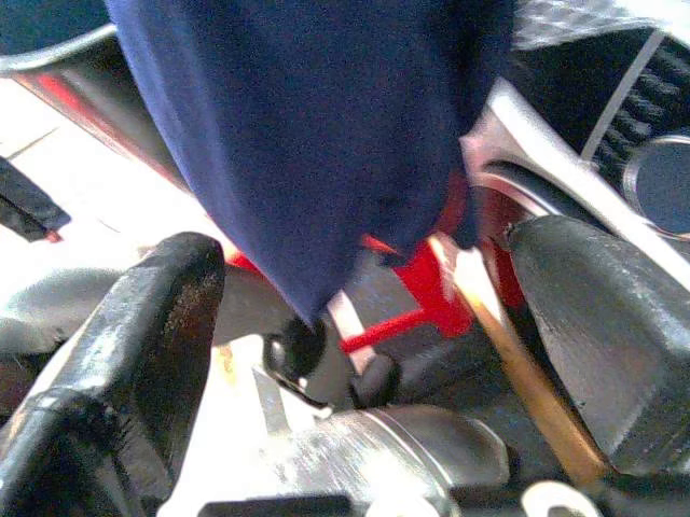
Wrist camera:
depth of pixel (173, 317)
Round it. Somewhere near 7 cm.
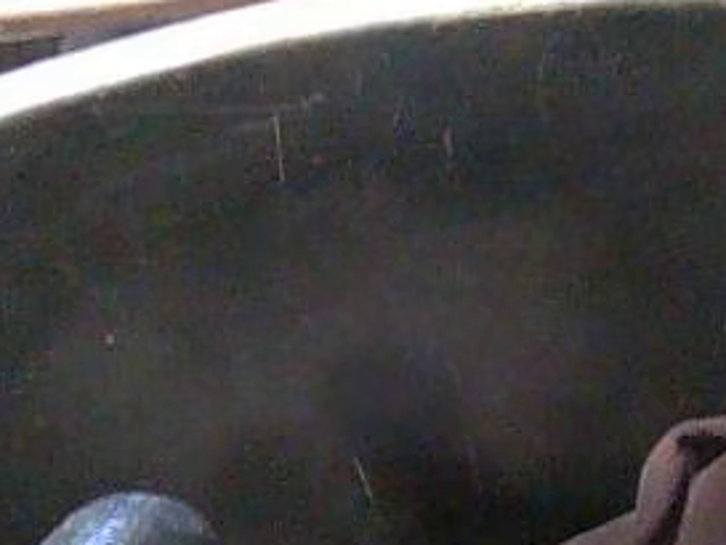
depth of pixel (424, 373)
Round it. Somewhere near 18 cm.
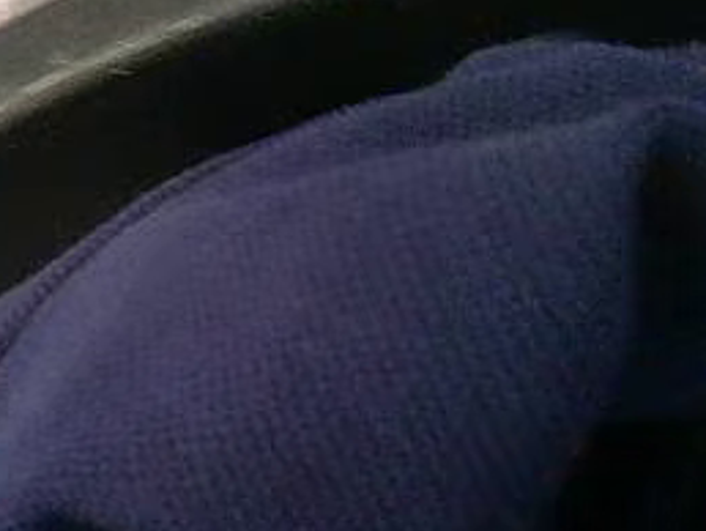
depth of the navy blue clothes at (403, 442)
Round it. Somewhere near 5 cm.
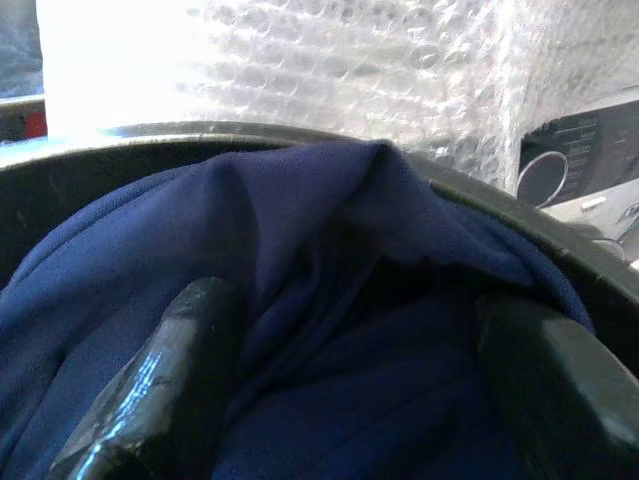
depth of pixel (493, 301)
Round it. Somewhere near 9 cm.
